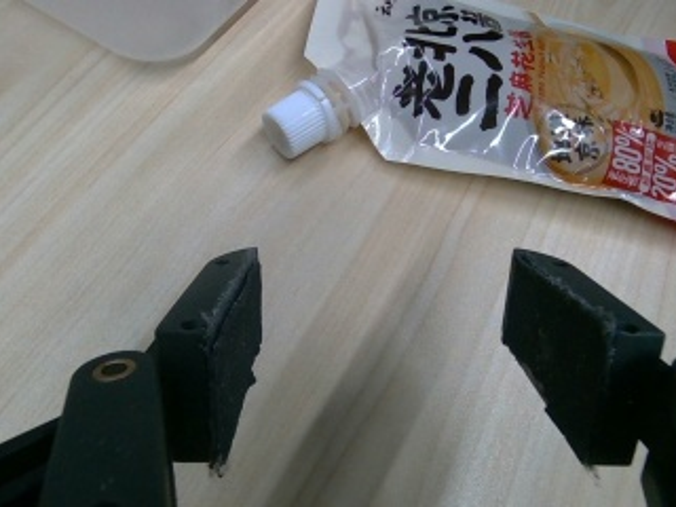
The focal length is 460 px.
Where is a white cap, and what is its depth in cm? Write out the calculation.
Position in the image: (303, 123)
Opposite edges: (271, 142), (330, 102)
Span in the image = √((330 − 271)² + (142 − 102)²) = 71 px
True span ≈ 2.3 cm
Distance = focal length × true span / span in the image = 460 × 2.3 / 71 = 14.9 cm
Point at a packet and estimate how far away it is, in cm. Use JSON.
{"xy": [484, 89], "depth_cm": 15.4}
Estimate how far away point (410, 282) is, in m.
0.144
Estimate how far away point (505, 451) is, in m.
0.127
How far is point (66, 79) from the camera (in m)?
0.159
